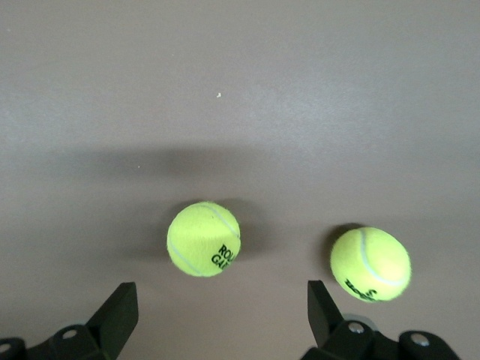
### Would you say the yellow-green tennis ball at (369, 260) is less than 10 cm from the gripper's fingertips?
No.

